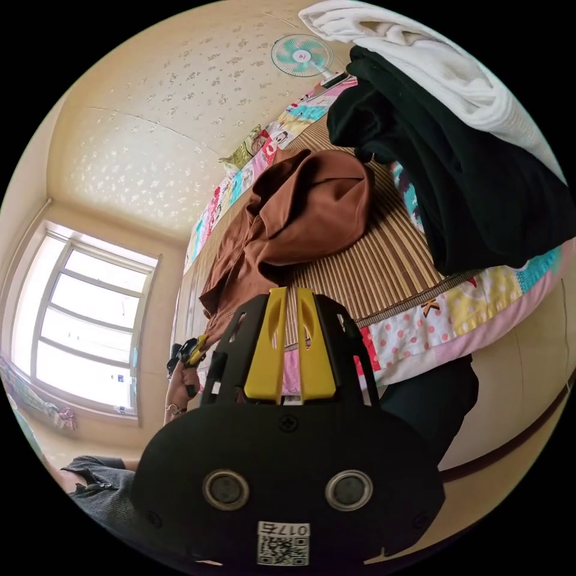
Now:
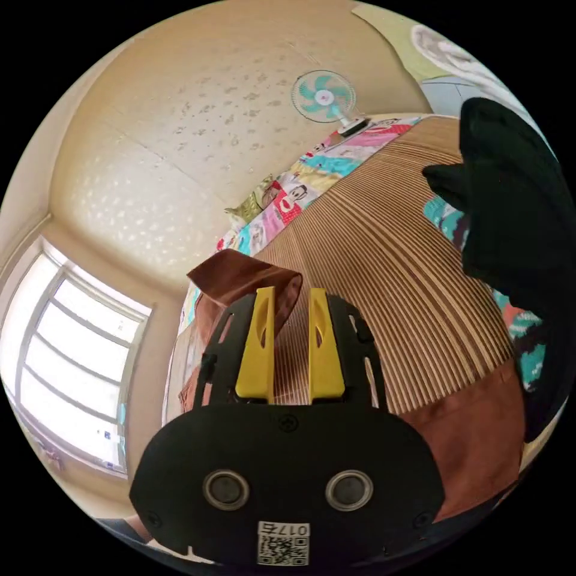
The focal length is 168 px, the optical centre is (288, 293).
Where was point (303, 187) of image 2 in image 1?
[285, 133]
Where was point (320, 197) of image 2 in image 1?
[295, 139]
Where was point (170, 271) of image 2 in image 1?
[172, 222]
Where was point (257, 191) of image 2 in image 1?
[247, 140]
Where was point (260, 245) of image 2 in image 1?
[250, 183]
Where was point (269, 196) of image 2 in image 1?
[258, 144]
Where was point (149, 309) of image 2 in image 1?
[155, 261]
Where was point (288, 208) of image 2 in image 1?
[272, 151]
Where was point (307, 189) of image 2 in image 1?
[287, 134]
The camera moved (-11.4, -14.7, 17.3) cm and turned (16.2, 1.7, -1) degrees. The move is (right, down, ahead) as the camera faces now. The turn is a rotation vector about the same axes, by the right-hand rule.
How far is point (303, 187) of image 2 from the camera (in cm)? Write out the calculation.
Match in image 1: (285, 133)
Lens distortion: too large to triangulate
Estimated depth ≈ 80.8 cm
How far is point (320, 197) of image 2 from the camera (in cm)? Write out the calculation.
Match in image 1: (295, 139)
Lens distortion: too large to triangulate
Estimated depth ≈ 64.2 cm
